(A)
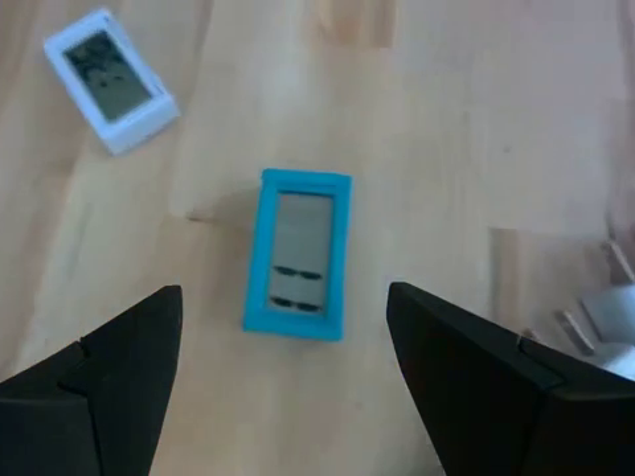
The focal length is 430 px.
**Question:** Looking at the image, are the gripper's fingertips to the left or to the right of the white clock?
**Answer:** right

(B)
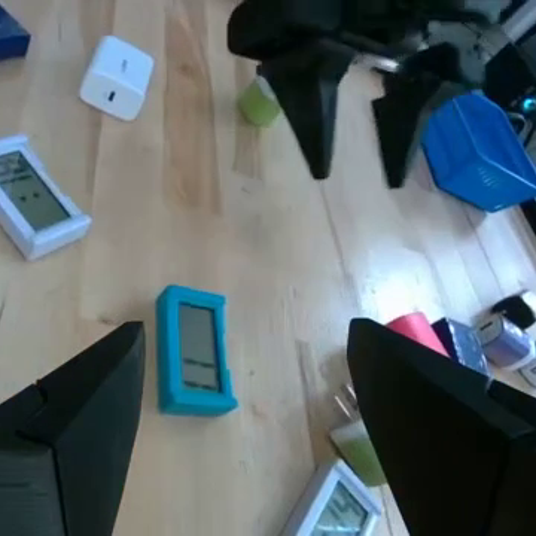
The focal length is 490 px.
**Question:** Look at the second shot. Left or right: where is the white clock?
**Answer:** left

